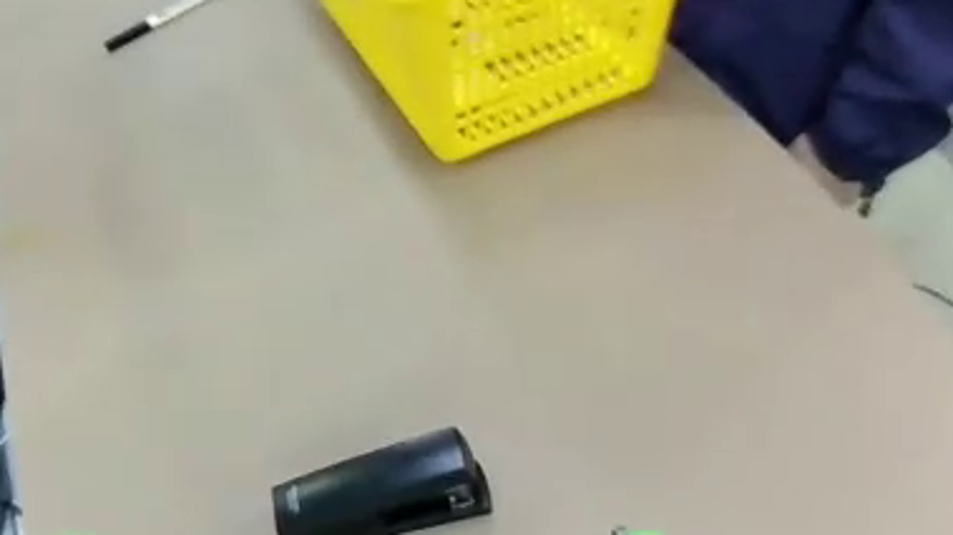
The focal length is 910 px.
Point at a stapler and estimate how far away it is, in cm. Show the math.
Pixel: (383, 493)
Edges: (276, 519), (481, 467)
Apparent span = √((481 - 276)² + (519 - 467)²) = 211 px
Actual span ≈ 11.4 cm
Depth = focal length × actual span / apparent span = 910 × 11.4 / 211 = 49.2 cm
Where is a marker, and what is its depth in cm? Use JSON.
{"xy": [162, 16], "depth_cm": 90.8}
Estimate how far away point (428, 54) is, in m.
0.58
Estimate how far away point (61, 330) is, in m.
0.65
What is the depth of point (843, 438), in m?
0.47
